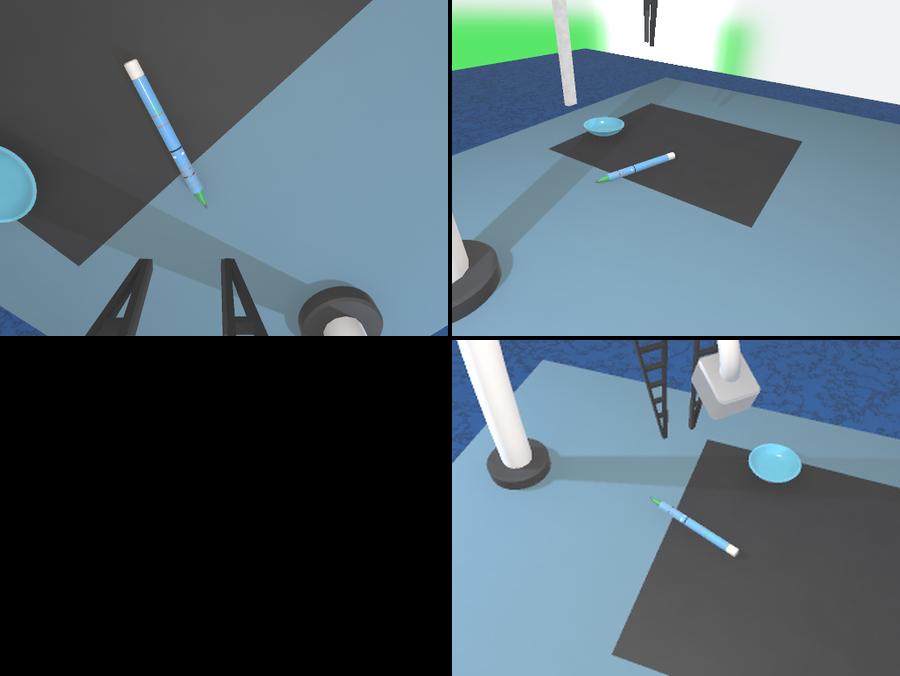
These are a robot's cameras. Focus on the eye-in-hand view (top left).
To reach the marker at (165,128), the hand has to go left.
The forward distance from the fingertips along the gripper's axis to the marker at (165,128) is 18.3 cm.
